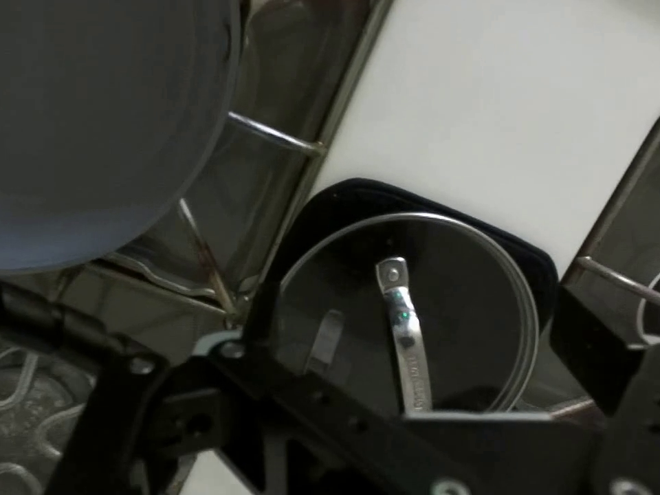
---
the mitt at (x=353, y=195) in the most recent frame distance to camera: 29cm
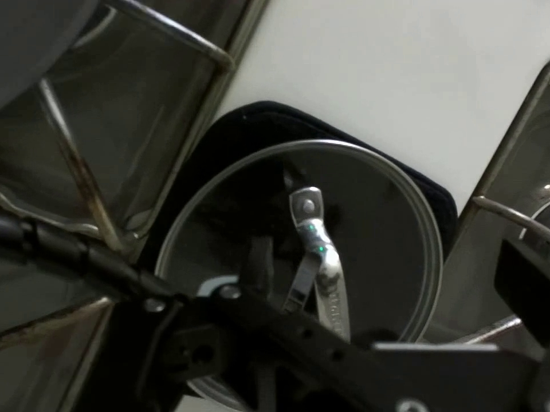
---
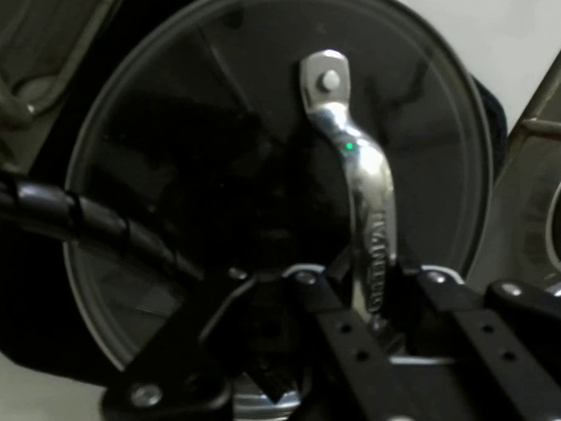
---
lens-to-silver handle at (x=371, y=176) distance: 13cm
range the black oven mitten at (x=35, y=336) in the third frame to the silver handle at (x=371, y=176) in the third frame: 12cm
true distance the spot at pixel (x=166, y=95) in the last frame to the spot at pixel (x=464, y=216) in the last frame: 13cm
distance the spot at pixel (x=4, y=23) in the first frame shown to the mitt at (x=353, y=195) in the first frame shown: 19cm
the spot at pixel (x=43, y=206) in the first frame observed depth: 24cm
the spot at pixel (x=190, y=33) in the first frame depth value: 23cm
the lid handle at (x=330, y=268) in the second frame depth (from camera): 20cm
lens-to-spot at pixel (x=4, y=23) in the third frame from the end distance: 23cm
